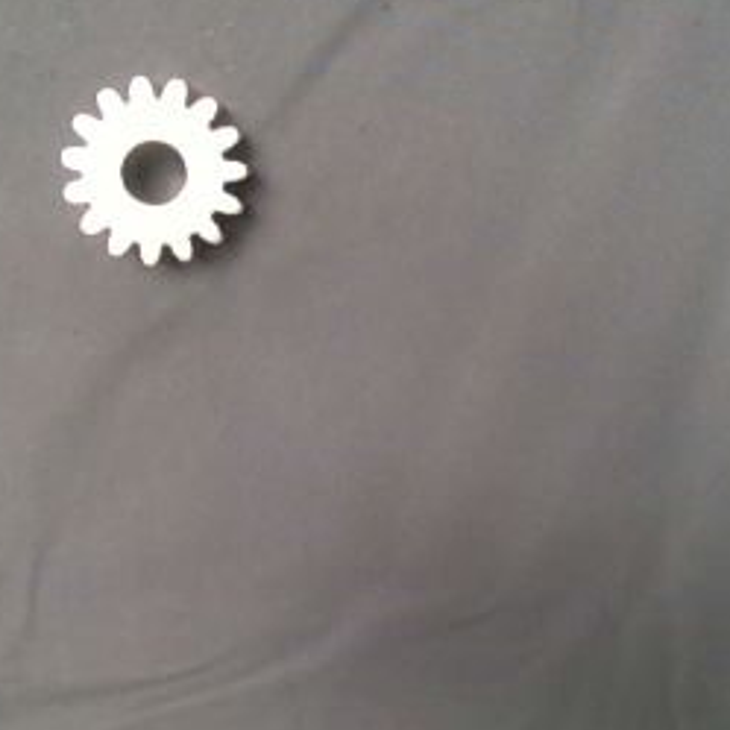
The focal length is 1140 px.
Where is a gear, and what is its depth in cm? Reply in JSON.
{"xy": [150, 124], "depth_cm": 25.3}
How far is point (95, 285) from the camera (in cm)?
28.4
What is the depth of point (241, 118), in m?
0.275
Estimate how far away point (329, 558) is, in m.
0.303
